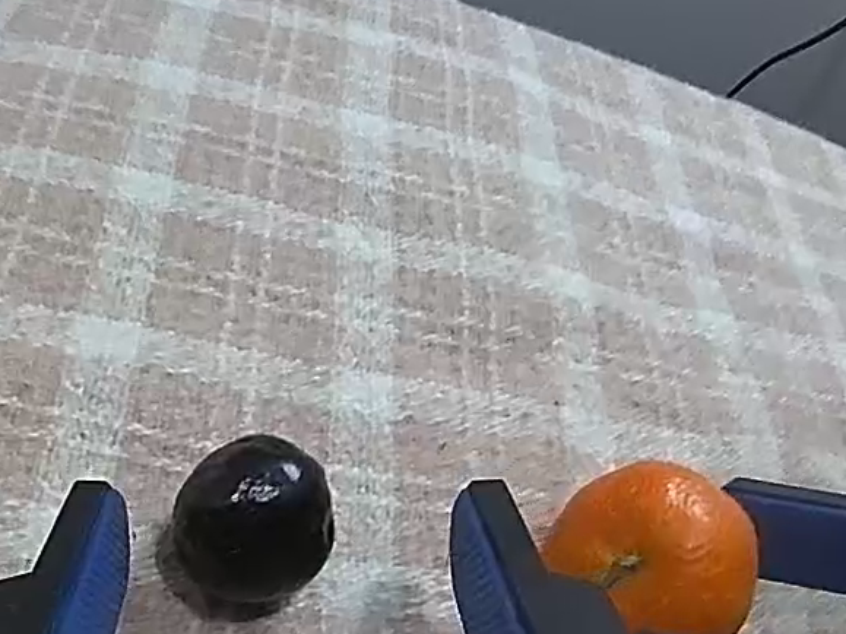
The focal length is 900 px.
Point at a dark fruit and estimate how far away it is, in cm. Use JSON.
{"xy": [254, 506], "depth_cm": 12.4}
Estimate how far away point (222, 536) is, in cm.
12.3
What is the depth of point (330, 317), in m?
0.175
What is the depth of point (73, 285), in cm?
16.2
